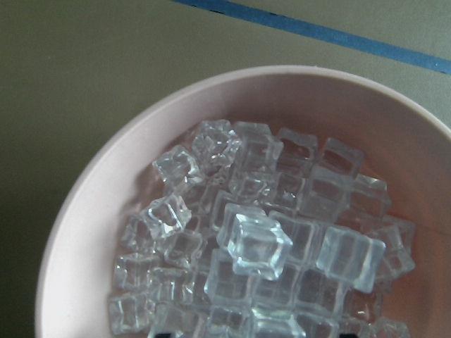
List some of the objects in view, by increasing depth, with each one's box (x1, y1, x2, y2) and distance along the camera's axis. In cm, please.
1. clear plastic ice cube: [316, 227, 385, 293], 15.0 cm
2. clear plastic ice cube: [227, 213, 292, 280], 15.6 cm
3. pink bowl: [36, 65, 451, 338], 15.9 cm
4. clear plastic ice cube: [295, 268, 347, 315], 17.1 cm
5. clear plastic ice cube: [253, 263, 299, 310], 17.2 cm
6. clear plastic ice cube: [269, 211, 326, 266], 17.3 cm
7. clear plastic ice cube: [204, 249, 254, 306], 17.3 cm
8. clear plastic ice cube: [109, 293, 155, 334], 17.5 cm
9. clear plastic ice cube: [146, 194, 192, 239], 17.5 cm
10. clear plastic ice cube: [192, 120, 241, 175], 17.5 cm
11. clear plastic ice cube: [153, 145, 204, 193], 17.5 cm
12. clear plastic ice cube: [148, 268, 194, 303], 17.7 cm
13. clear plastic ice cube: [163, 230, 203, 269], 17.8 cm
14. clear plastic ice cube: [299, 166, 352, 223], 17.8 cm
15. clear plastic ice cube: [114, 253, 161, 291], 17.9 cm
16. clear plastic ice cube: [120, 213, 157, 254], 18.0 cm
17. clear plastic ice cube: [316, 137, 364, 177], 18.3 cm
18. clear plastic ice cube: [277, 127, 318, 177], 18.4 cm

